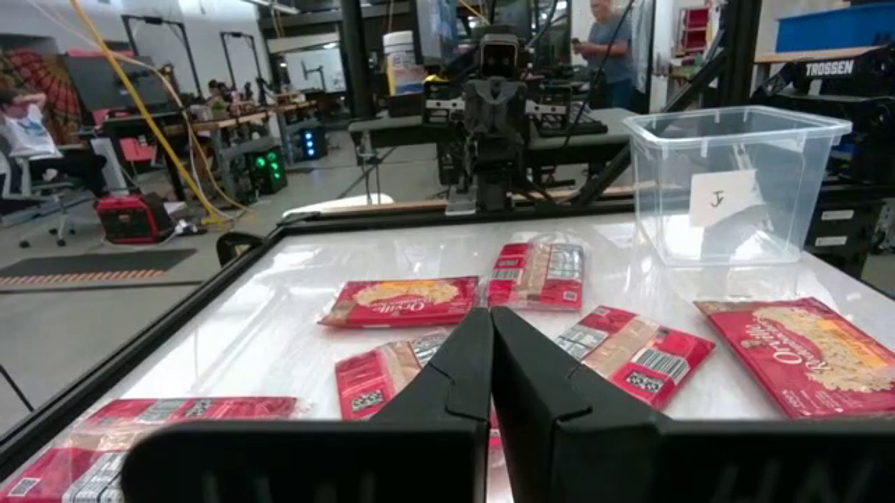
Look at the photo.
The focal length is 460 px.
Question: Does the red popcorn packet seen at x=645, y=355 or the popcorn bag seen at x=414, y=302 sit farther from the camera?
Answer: The popcorn bag

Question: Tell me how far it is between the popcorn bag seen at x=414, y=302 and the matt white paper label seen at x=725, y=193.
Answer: About 13.7 in

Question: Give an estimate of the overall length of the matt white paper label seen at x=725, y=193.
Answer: About 2.9 in

